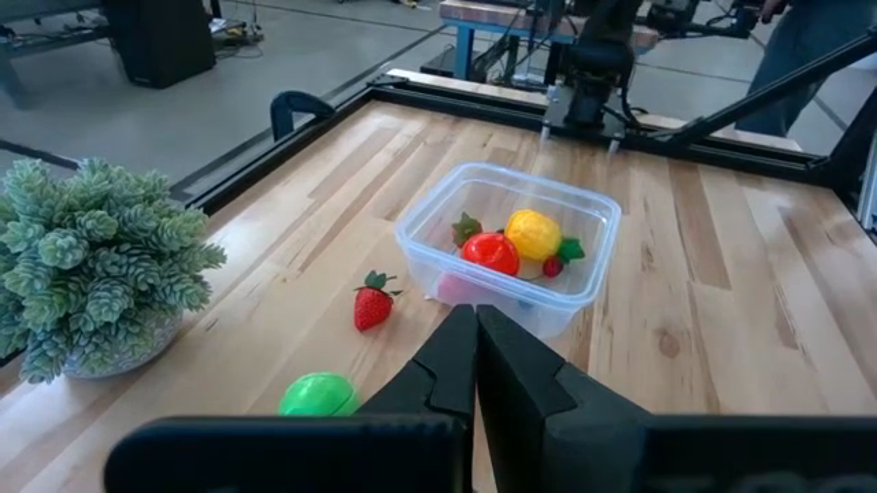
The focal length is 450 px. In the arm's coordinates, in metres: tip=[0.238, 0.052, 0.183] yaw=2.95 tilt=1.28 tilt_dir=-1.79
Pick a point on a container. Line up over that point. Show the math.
Container: at (510, 256)
Where the gripper would land: below the picture
Gap right in the picture ≈ 0.059 m
Gap up in the picture ≈ 0.235 m
Picture right, in the arm's axes = (cos(yaw), sin(yaw)) = (cos(2.95), sin(2.95)) = (-0.982, 0.190)
Picture up, in the arm's axes = (-sin(yaw), cos(yaw)) = (-0.190, -0.982)
Move = gap right · picture right + gap up · picture up = 0.059 · (-0.982, 0.190) + 0.235 · (-0.190, -0.982) = (-0.103, -0.220) m
Target = tip + move = (0.238, 0.052) + (-0.103, -0.220) = (0.135, -0.168) m
Distance to move = √((-0.103)² + (-0.220)²) = 0.243 m
Lined up already (within 0.02 m)? 0.243 ≥ 0.02, so no
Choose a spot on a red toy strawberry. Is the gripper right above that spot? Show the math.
Red toy strawberry: at (372, 301)
Where the gripper would land: below the picture
Gap right in the picture ≈ -0.057 m
Gap up in the picture ≈ 0.189 m
Picture right, in the arm's axes = (cos(yaw), sin(yaw)) = (cos(2.95), sin(2.95)) = (-0.982, 0.190)
Picture up, in the arm's axes = (-sin(yaw), cos(yaw)) = (-0.190, -0.982)
Move = gap right · picture right + gap up · picture up = -0.057 · (-0.982, 0.190) + 0.189 · (-0.190, -0.982) = (0.020, -0.196) m
Target = tip + move = (0.238, 0.052) + (0.020, -0.196) = (0.258, -0.144) m
Distance to move = √(0.020² + (-0.196)²) = 0.197 m
Lined up (within 0.02 m)? 0.197 ≥ 0.02, so no
